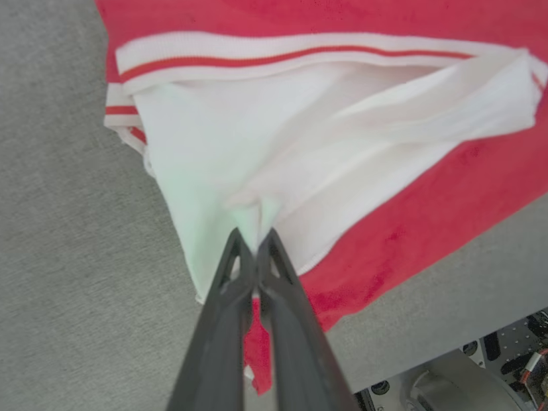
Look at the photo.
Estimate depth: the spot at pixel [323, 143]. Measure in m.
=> around 0.15 meters
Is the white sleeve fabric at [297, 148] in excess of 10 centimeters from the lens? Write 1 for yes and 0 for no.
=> 1
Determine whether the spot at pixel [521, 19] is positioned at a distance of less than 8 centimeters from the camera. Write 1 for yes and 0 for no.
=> 0
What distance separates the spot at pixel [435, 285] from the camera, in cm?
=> around 22 centimeters
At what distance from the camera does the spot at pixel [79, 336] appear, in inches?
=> around 7 inches
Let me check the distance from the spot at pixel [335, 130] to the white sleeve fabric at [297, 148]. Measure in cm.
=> around 2 centimeters
